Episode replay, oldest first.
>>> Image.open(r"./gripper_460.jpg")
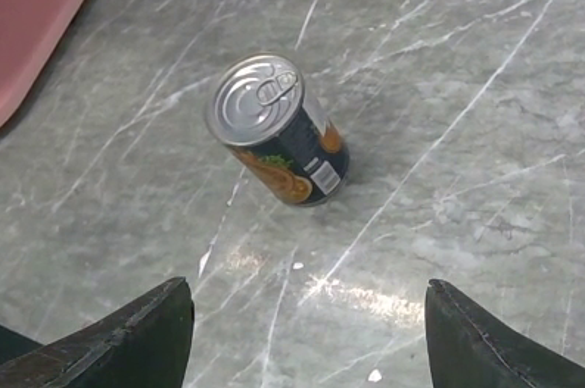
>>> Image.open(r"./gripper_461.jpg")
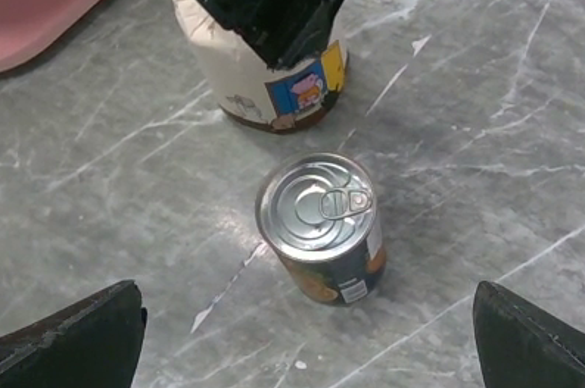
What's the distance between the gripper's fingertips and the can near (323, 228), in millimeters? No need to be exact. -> approximately 198 millimetres
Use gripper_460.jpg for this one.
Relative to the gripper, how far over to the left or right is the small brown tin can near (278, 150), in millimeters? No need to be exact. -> left: 28 millimetres
